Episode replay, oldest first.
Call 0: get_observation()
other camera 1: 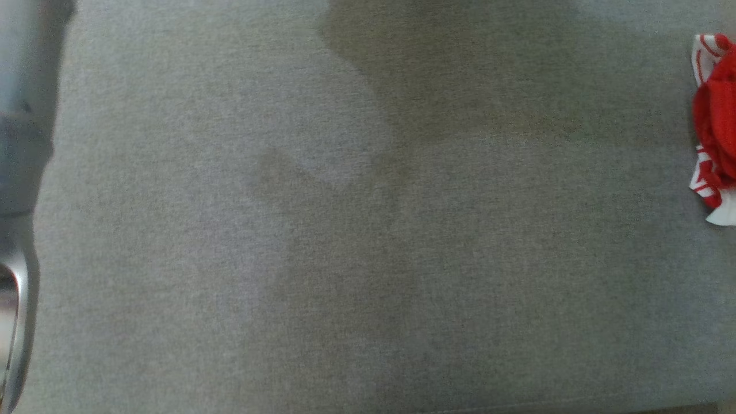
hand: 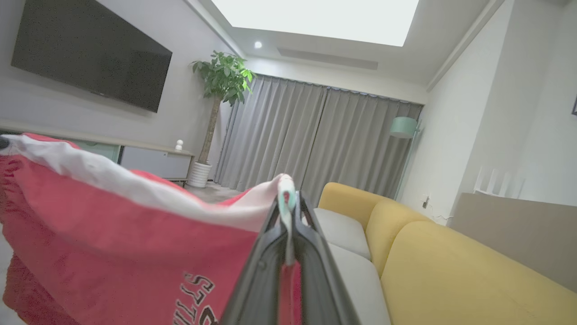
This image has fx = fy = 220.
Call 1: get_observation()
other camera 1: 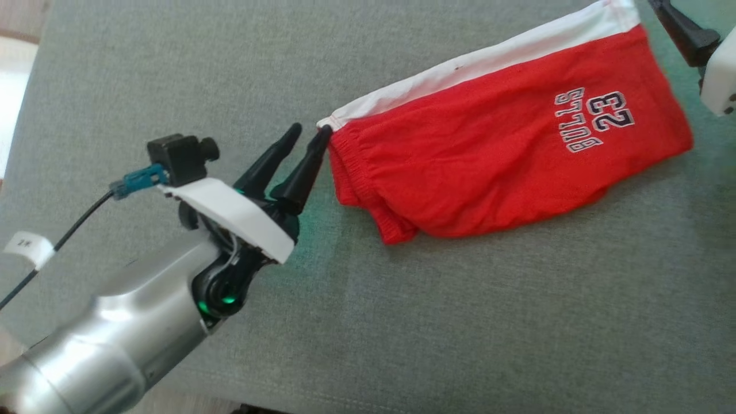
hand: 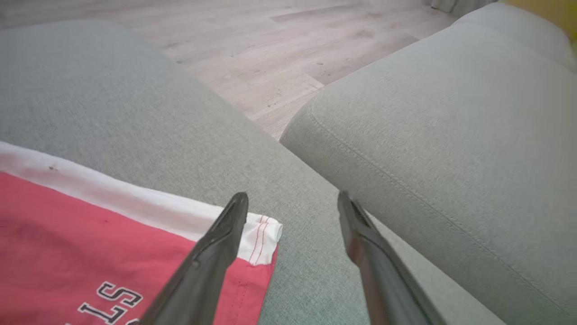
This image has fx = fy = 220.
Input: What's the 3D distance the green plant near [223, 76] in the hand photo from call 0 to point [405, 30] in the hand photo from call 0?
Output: About 2.20 m
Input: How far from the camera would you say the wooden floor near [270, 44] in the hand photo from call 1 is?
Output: About 1.20 m
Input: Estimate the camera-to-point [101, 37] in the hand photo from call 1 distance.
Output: About 0.34 m
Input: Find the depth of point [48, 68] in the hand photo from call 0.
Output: About 1.52 m
